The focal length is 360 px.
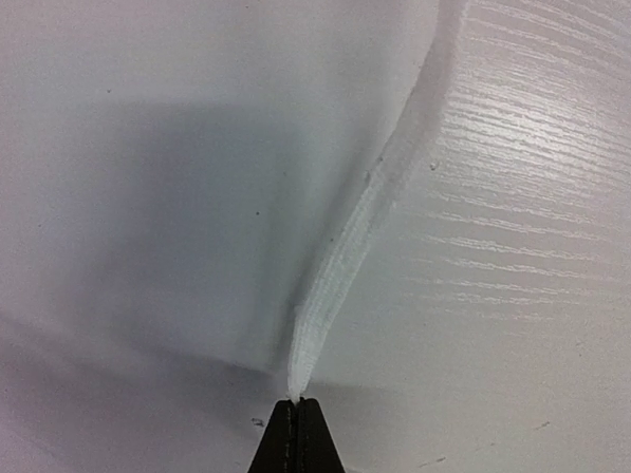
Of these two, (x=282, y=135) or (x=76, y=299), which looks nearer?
(x=282, y=135)

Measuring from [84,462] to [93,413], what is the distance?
0.164 ft

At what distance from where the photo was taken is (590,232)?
8.2 cm

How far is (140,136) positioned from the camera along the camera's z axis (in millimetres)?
91

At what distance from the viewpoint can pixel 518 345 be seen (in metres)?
0.092

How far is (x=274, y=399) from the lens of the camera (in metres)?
0.105

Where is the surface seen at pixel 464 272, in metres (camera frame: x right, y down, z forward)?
(0.039, 0.010, 0.089)

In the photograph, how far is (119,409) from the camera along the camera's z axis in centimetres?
11.7

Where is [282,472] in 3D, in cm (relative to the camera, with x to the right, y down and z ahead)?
(-0.6, 4.7, 6.1)

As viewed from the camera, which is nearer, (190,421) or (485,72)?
(485,72)

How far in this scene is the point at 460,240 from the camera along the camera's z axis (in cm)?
8.7

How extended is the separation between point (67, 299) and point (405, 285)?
11.4 cm

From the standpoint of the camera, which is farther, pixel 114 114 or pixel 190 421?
pixel 190 421

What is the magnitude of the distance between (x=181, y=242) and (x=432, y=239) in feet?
0.222

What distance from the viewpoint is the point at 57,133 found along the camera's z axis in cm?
9.4

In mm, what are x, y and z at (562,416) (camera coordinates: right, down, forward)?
(88, 63, 96)

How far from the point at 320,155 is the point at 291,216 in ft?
0.056

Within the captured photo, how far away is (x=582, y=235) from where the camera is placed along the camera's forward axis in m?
0.083

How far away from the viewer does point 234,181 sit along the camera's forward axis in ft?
0.297

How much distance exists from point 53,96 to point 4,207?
51 millimetres

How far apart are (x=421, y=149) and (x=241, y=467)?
12.5 centimetres
